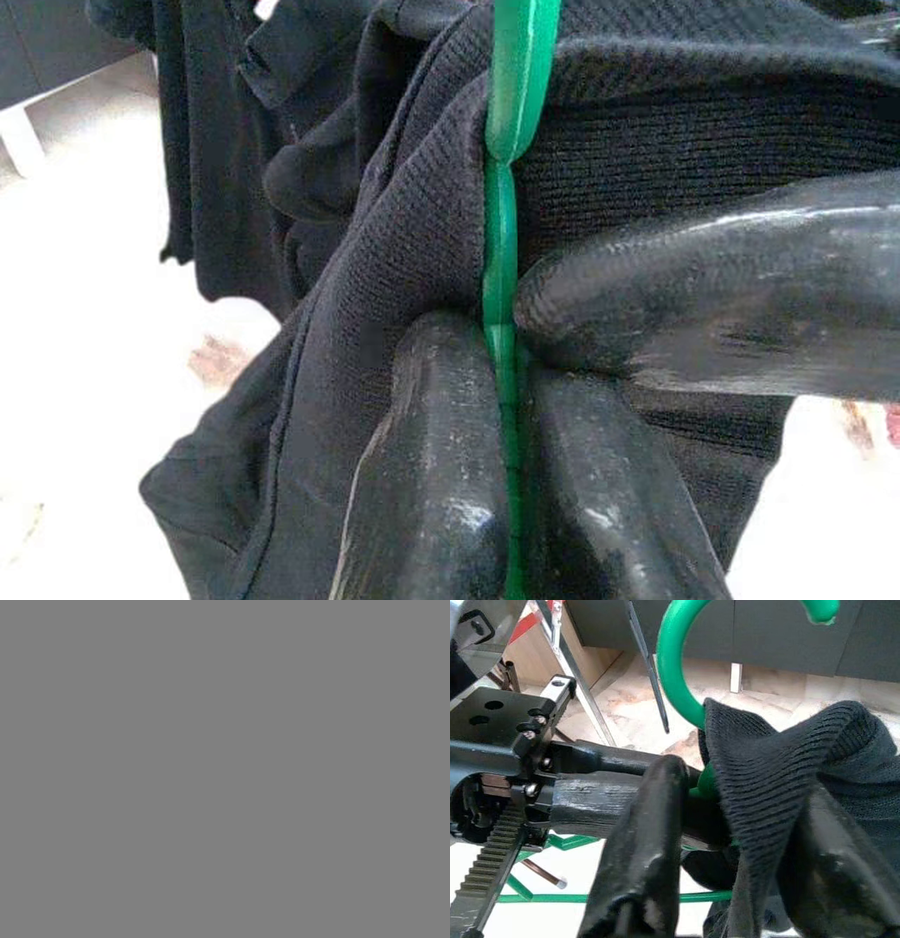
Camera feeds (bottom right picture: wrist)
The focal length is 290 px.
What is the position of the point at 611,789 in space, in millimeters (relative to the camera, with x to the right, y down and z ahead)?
(-25, 10, 107)

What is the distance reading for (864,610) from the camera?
83.2cm

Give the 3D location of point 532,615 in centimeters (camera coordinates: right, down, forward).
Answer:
(-28.8, -29.3, 55.7)

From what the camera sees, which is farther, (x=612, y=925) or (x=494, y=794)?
(x=494, y=794)

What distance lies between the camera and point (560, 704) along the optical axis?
0.436ft

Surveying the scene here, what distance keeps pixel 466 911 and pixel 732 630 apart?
1.033 m

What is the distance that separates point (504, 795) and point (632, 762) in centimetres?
5.3

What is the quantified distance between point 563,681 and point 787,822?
125mm

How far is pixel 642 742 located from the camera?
108.7 cm

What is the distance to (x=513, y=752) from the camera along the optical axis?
96 millimetres

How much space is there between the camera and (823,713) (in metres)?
0.073

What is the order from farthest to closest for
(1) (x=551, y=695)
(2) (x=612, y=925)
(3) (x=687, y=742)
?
(3) (x=687, y=742), (1) (x=551, y=695), (2) (x=612, y=925)

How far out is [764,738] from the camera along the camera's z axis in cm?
8.8

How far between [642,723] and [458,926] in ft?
3.518

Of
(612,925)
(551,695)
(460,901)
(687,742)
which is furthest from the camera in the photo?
(687,742)

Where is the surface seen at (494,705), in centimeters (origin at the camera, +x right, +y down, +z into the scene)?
(-7.3, -2.3, 11.2)

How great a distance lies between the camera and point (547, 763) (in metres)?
0.119

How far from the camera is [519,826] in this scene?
10.8 centimetres

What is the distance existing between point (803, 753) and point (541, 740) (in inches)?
3.76

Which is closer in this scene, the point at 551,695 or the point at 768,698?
the point at 551,695

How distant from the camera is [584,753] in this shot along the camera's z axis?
13.1cm

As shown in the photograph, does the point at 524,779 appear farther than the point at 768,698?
No

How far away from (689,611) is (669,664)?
0.015 metres
